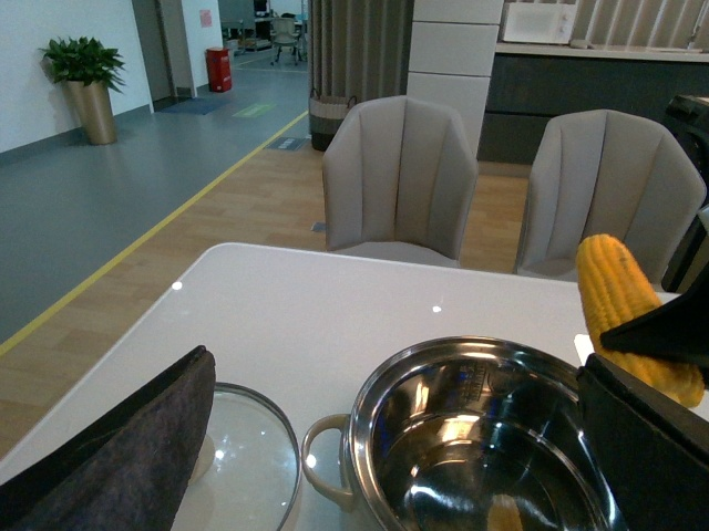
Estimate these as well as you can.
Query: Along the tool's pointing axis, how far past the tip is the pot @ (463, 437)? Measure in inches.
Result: 8.4 inches from the fingertips.
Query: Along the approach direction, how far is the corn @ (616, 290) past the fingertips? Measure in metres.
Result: Approx. 0.128 metres.
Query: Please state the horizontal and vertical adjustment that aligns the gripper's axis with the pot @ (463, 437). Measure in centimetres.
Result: The in-plane displacement from the gripper axis to the pot @ (463, 437) amounts to 9.9 centimetres to the right and 28.6 centimetres down.
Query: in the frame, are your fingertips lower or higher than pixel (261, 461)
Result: In the frame, the fingertips appear higher than pixel (261, 461).
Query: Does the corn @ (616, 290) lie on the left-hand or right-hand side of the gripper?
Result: Right, that's it.
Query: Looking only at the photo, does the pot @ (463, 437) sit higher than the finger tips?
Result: No.
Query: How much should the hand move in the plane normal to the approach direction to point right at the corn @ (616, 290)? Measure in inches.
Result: Go 5.4 inches to the right and 2.4 inches down.
